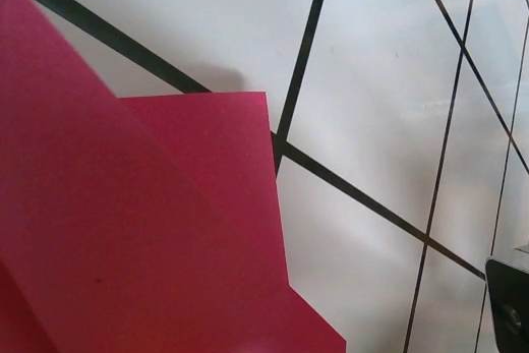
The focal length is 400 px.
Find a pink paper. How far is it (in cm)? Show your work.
Position in the image: (148, 290)
Endpoints: (53, 342), (206, 200)
Size in the image = sqrt((206 - 53)**2 + (342 - 200)**2) = 209 px
Physical size ~ 3.7 cm
Distance = focal length * physical size / size in the image = 400 * 3.7 / 209 = 7.1 cm
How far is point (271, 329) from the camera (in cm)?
9.5
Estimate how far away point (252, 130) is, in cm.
9.5
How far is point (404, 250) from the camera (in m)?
0.168
